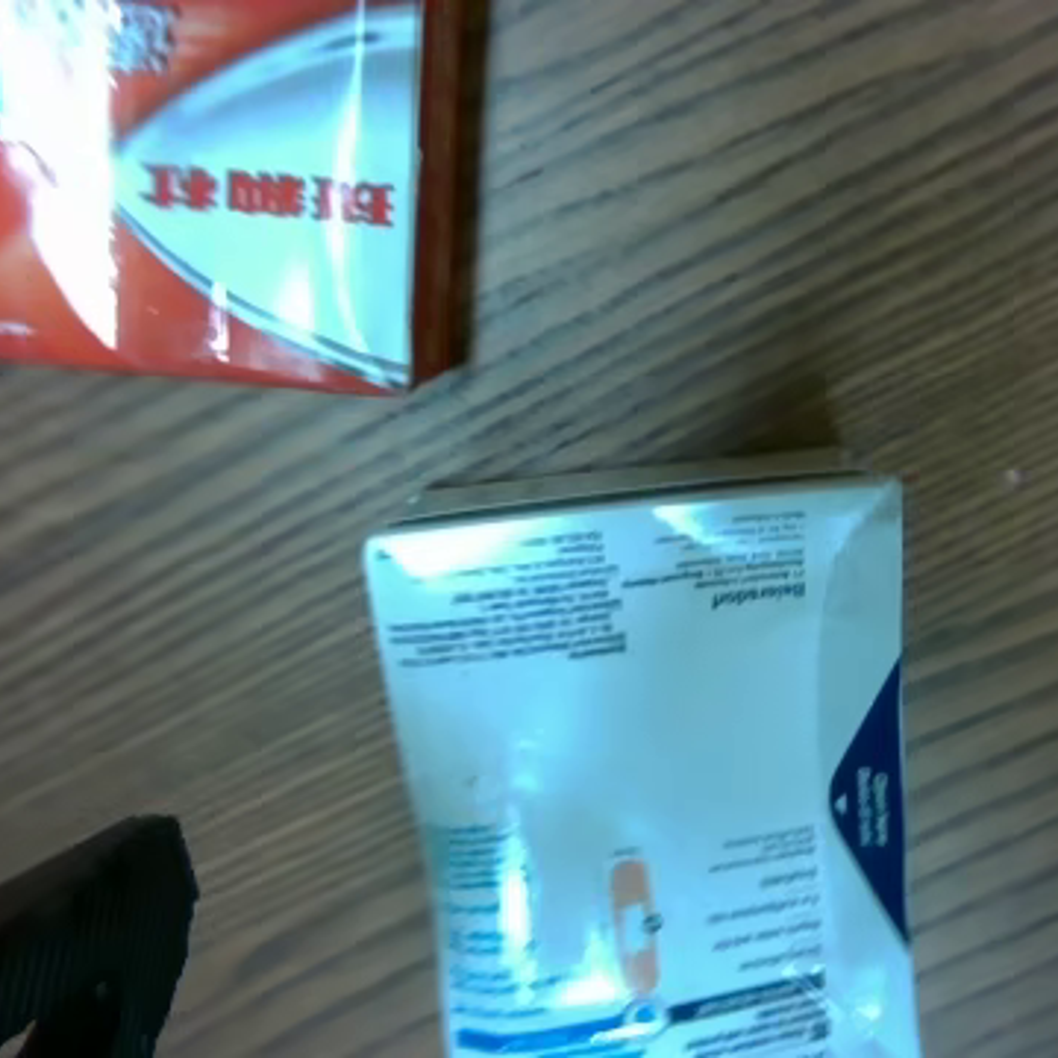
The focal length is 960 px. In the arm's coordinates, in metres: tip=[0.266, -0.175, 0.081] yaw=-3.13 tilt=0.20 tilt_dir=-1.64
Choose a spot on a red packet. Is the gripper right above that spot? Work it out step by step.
Red packet: pixel (198, 145)
Where the gripper would land: (624, 684)
Offset right in the picture: about -0.061 m
Offset up in the picture: about 0.078 m
Picture right, in the arm's axes = (cos(yaw), sin(yaw)) = (cos(-3.13), sin(-3.13)) = (-1.000, -0.012)
Picture up, in the arm's axes = (-sin(yaw), cos(yaw)) = (0.012, -1.000)
Move = offset right * picture right + offset up * picture up = -0.061 * (-1.000, -0.012) + 0.078 * (0.012, -1.000) = (0.062, -0.077) m
Target = tip + move = (0.266, -0.175) + (0.062, -0.077) = (0.328, -0.252) m
Length of the move = sqrt(0.062^2 + (-0.077)^2) = 0.099 m
Lined up (within 0.02 m)? 0.099 >= 0.02, so no
